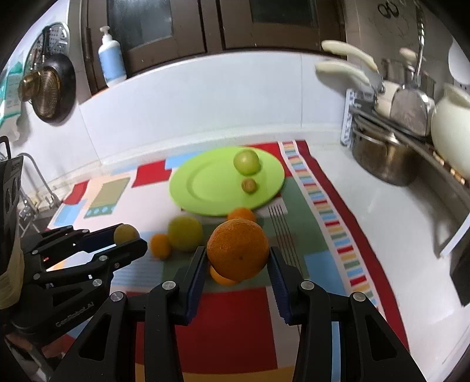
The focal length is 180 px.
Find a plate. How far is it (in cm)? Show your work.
Location: (206, 186)
Opposite edges: (170, 193), (282, 168)
Apparent span = sqrt((282 - 170)^2 + (193 - 168)^2) = 115 px
Physical span ≈ 21.7 cm
Distance = focal length * physical span / apparent span = 180 * 21.7 / 115 = 34.0 cm
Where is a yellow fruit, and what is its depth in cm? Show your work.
Location: (185, 235)
Opposite edges: (185, 215), (185, 251)
Apparent span = 251 - 215 = 36 px
Physical span ≈ 4.7 cm
Distance = focal length * physical span / apparent span = 180 * 4.7 / 36 = 23.5 cm
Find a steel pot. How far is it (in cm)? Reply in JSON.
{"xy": [381, 154], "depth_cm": 28.3}
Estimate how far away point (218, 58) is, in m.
0.302
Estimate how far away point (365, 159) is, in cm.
33.0
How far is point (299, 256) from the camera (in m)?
0.218
